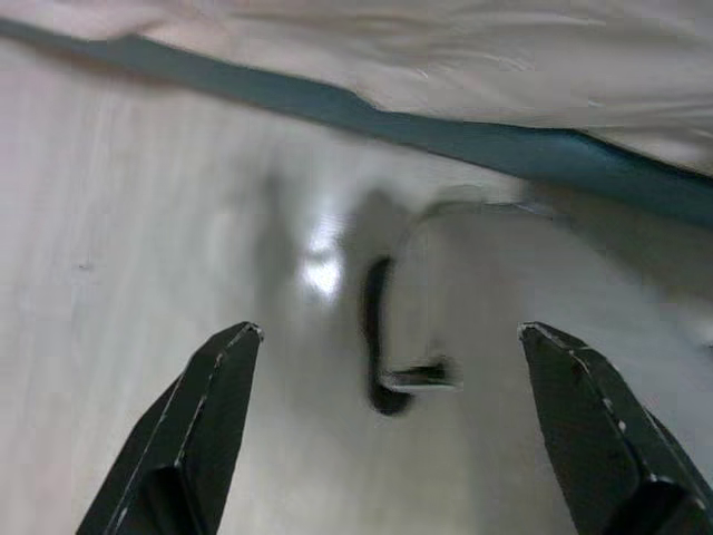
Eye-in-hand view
How far does the camera sit from the surface at (x=155, y=430)?
7.3 centimeters.
Compute the depth of the surface at (x=391, y=145) in camera coordinates.
56.0 centimeters.
Quick one: depth of the surface at (x=393, y=143)?
56.3 centimeters.
Which one is farther, camera-wise: the surface at (x=228, y=406) or the surface at (x=375, y=422)?
The surface at (x=375, y=422).
Give the depth of the surface at (x=198, y=280) relative to the camera.
55.4 centimeters.
What is the depth value of the surface at (x=213, y=147)?
54.9 centimeters.
How distant is the surface at (x=391, y=145) from the surface at (x=213, y=147)?
21.7 centimeters.
